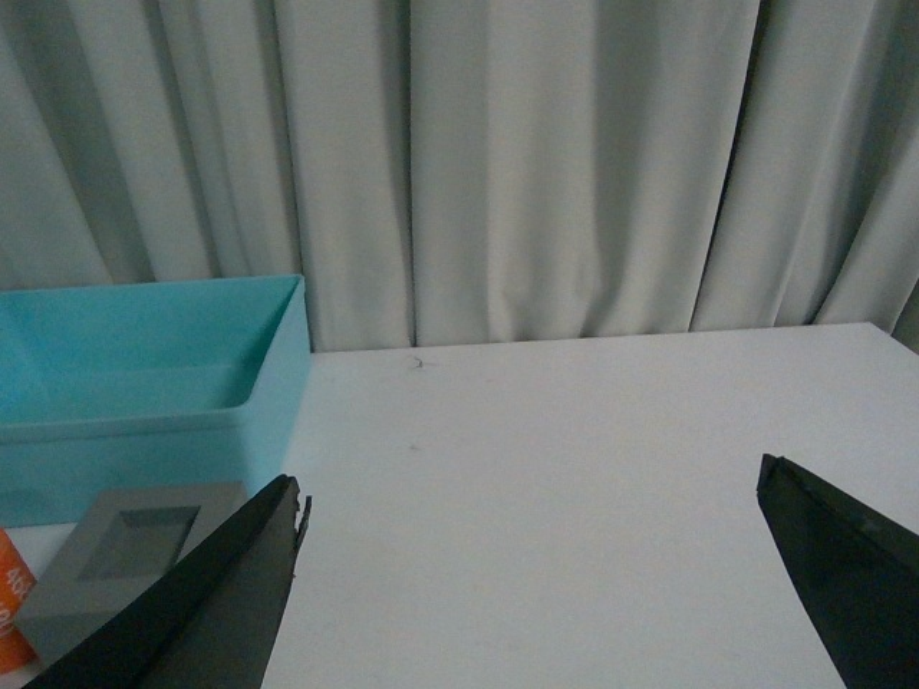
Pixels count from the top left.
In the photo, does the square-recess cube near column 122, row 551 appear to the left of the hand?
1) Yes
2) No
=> 1) Yes
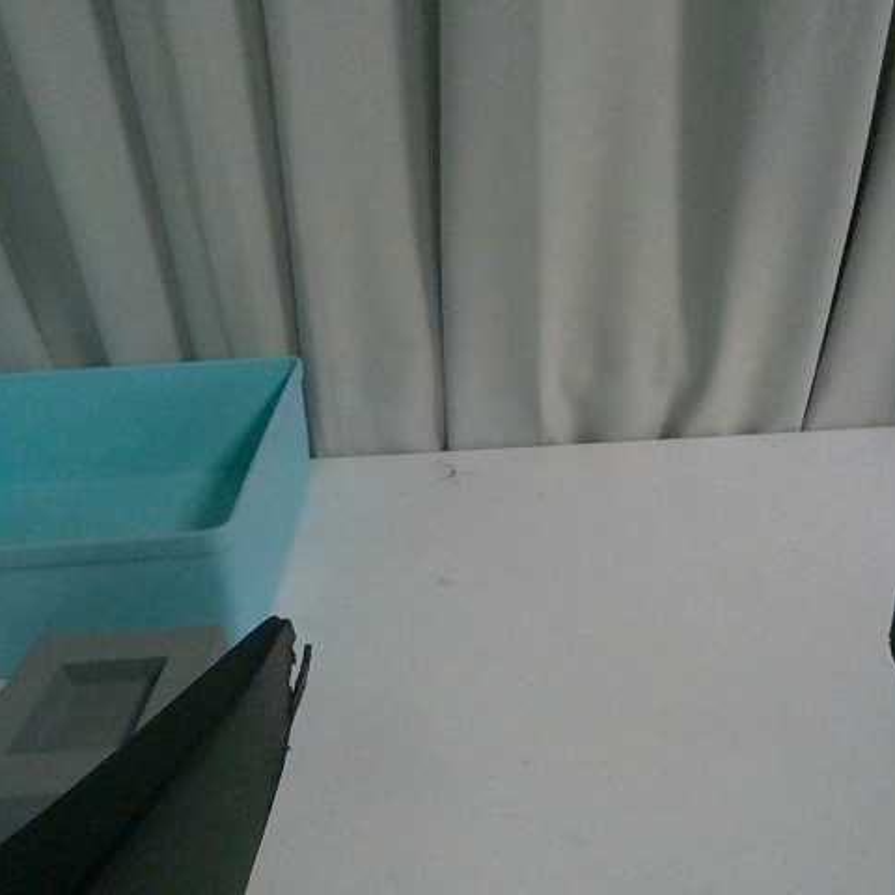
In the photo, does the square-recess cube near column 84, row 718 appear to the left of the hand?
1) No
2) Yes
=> 2) Yes
